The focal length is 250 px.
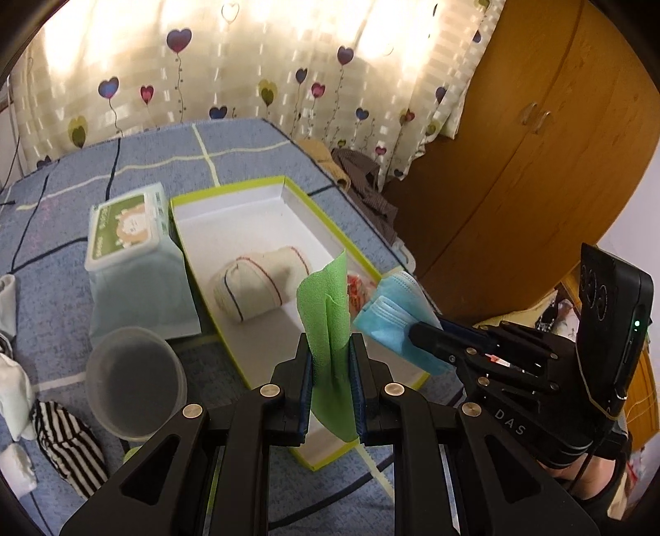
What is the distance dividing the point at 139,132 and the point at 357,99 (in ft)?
2.145

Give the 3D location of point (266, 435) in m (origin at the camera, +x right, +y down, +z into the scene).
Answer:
(-0.019, 0.049, 0.066)

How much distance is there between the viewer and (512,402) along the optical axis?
0.294 ft

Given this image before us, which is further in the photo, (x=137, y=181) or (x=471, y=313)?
(x=471, y=313)

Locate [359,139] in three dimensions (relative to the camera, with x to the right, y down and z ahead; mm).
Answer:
(113, -499, 821)

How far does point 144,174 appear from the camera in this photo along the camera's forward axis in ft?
0.934

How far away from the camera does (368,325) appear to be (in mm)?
177

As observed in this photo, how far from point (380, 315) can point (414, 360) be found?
0.047m

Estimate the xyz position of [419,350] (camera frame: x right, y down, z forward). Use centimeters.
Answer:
(6.7, 5.5, 17.3)

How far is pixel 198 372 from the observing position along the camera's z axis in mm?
169

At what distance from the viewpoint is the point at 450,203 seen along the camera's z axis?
860mm

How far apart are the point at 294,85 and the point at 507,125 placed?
2.249 ft

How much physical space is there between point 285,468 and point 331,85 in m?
0.844

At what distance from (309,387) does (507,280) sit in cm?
94.0

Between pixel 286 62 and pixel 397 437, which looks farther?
pixel 286 62

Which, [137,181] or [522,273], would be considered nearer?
[137,181]

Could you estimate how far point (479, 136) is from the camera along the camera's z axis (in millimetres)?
672

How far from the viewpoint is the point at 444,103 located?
0.650m

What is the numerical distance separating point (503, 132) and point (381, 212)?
0.533m

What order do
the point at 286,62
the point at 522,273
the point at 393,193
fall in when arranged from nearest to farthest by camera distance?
the point at 286,62, the point at 522,273, the point at 393,193

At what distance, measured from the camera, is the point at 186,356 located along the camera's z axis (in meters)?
0.173

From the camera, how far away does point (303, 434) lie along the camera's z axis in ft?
0.221

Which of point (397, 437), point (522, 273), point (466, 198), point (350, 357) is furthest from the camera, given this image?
point (466, 198)
